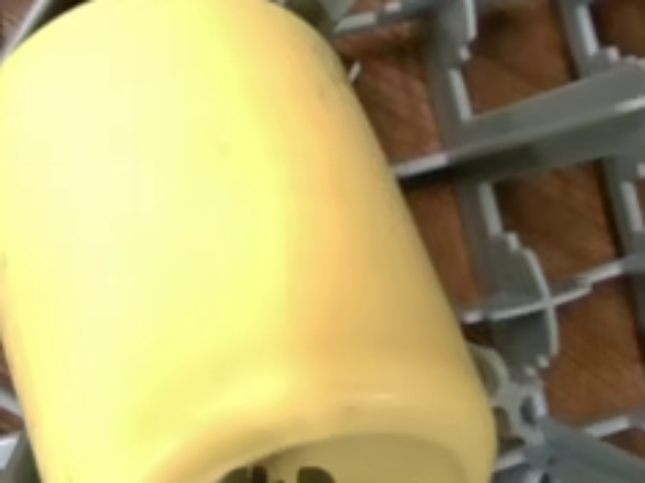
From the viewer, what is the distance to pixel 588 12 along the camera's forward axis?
234 mm

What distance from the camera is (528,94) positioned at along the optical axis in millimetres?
230

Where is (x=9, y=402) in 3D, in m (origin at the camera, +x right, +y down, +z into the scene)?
(-0.068, 0.035, 0.191)

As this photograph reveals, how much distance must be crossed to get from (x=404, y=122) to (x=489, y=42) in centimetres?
3.0

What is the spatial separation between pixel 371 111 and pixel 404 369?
120 mm

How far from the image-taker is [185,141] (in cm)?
12.3

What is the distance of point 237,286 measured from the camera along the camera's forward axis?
4.43 inches

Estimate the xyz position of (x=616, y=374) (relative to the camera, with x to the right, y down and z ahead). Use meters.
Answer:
(0.074, 0.033, 0.230)

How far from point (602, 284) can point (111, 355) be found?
14.9 centimetres

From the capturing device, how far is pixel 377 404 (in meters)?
0.108

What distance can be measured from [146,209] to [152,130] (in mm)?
12

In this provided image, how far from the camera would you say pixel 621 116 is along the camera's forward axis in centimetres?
14.3

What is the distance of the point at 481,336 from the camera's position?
0.217 meters

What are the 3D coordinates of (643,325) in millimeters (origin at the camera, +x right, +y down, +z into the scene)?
(81, 21, 229)

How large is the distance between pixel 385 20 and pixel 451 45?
0.056 feet

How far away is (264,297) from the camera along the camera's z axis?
11.2 centimetres

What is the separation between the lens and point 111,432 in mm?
110
